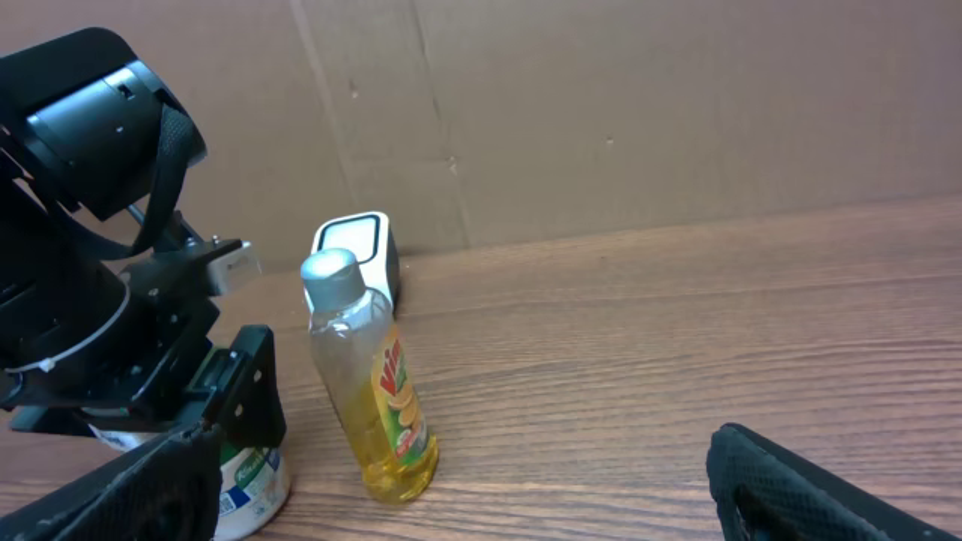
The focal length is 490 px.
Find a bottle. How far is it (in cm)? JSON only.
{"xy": [355, 344], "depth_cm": 26.2}
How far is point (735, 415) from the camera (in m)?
0.318
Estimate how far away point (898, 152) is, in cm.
51.0
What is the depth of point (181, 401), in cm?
23.8
